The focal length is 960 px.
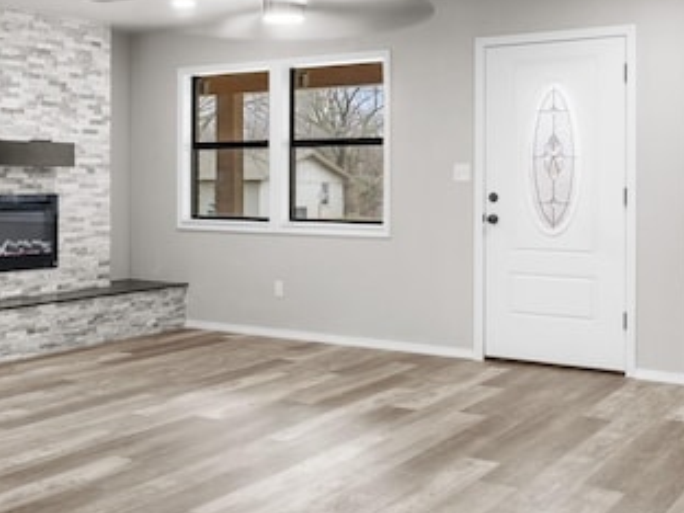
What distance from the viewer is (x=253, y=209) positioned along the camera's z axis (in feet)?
24.5

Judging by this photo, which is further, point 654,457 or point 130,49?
point 130,49

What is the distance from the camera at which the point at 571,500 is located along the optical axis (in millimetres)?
3592

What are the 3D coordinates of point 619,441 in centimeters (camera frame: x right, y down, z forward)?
(123, 82, 440)

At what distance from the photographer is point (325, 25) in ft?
14.5

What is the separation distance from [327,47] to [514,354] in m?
2.51

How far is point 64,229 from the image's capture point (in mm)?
7103

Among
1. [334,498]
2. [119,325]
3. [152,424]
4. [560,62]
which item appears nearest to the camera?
[334,498]

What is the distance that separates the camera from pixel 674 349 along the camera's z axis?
223 inches

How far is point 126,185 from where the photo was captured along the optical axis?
796 centimetres

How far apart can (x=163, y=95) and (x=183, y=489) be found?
468cm

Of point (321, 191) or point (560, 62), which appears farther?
point (321, 191)

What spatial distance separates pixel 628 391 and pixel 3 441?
3.29 meters

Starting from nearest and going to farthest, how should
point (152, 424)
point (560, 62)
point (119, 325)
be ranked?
point (152, 424), point (560, 62), point (119, 325)

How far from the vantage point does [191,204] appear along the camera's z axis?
772 cm

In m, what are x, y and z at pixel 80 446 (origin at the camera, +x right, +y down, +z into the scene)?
(-1.15, 0.83, 4.24)

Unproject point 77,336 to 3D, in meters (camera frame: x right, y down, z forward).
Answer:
(-1.85, 0.56, 6.71)

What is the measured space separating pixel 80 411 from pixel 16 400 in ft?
1.53

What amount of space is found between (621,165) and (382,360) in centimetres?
194

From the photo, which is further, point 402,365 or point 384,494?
point 402,365

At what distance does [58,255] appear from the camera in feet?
23.2

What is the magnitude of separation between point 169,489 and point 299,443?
2.63 ft

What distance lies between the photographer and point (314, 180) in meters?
7.20
